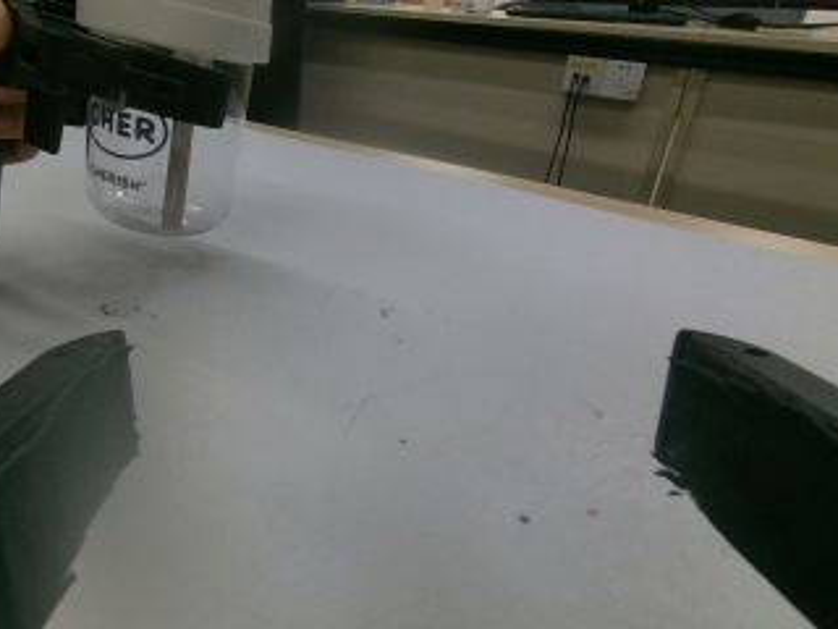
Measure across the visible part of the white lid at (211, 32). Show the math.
Actual size ≈ 7.2 cm
Edges: (103, 32), (271, 32)
Size in the image = 271 − 103 = 168 px
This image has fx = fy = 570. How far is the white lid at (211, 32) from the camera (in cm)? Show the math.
Distance from the camera = focal length × actual size ÷ size in the image = 570 × 7.2 ÷ 168 = 24.4 cm
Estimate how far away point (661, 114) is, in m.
1.315
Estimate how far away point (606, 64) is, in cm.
131.3
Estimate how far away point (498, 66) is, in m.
1.428
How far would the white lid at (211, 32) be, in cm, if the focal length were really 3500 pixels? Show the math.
Distance from the camera = focal length × actual size ÷ size in the image = 3500 × 7.2 ÷ 168 = 150.0 cm
